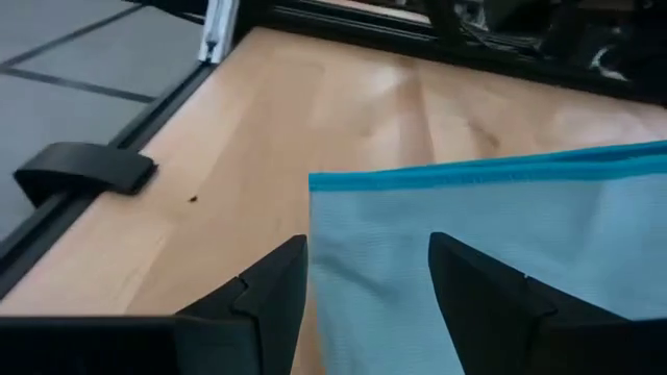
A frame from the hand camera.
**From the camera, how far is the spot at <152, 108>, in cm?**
Approx. 22.6 centimetres.

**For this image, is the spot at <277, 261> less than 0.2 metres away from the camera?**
Yes.

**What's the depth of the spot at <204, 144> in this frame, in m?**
Approx. 0.210 metres.

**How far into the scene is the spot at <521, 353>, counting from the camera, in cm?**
Approx. 6.1 centimetres.

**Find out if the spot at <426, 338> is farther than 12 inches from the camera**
No.

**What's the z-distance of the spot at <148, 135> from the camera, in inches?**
Approx. 8.1 inches.

